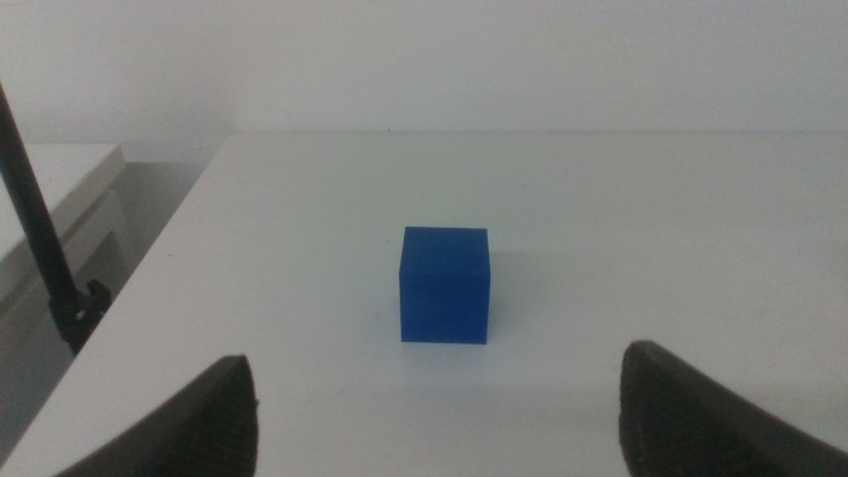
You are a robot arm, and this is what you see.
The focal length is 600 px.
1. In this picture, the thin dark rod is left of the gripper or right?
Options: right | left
left
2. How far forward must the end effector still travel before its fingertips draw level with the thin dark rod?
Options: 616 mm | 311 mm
311 mm
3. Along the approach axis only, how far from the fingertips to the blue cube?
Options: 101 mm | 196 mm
196 mm
